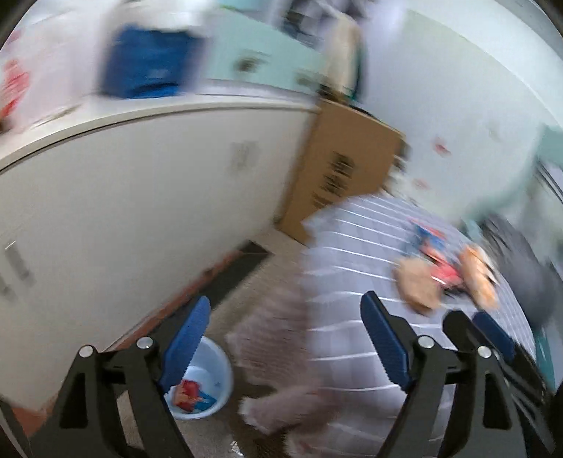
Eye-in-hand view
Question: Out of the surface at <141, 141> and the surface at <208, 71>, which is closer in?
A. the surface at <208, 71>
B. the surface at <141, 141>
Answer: B

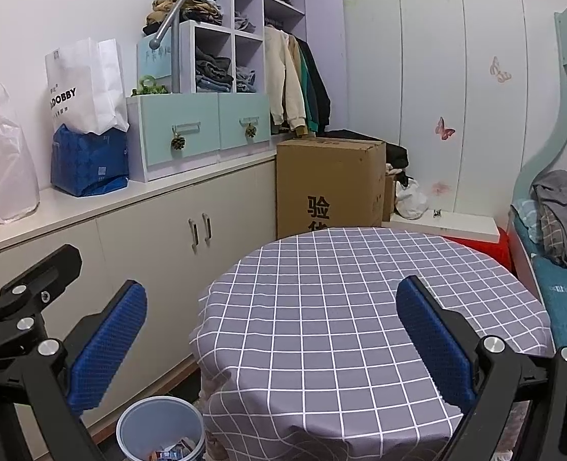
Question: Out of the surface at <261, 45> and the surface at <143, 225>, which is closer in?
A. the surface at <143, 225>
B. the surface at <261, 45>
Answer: A

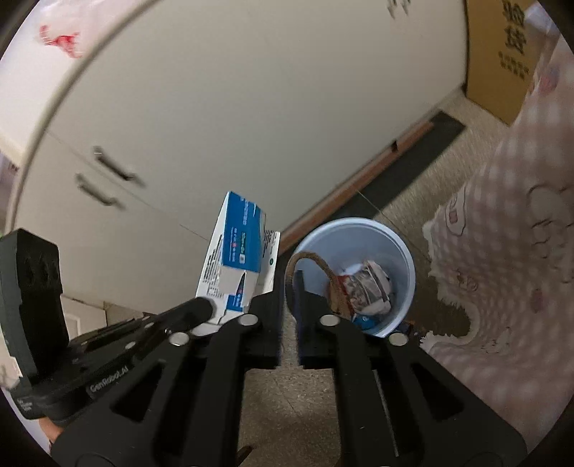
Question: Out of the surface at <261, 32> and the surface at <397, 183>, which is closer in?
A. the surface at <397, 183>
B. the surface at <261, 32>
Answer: B

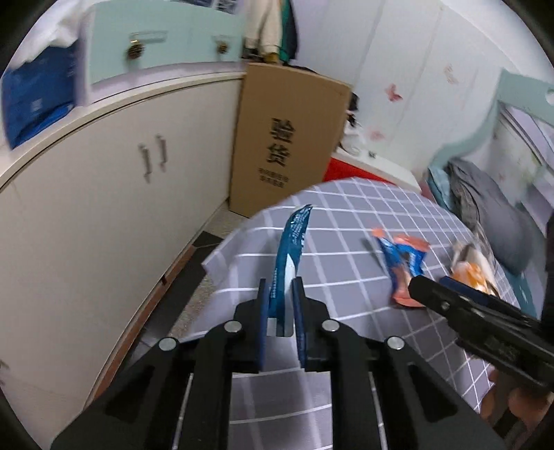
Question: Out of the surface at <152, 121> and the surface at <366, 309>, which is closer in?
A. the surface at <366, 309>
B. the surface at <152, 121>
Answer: A

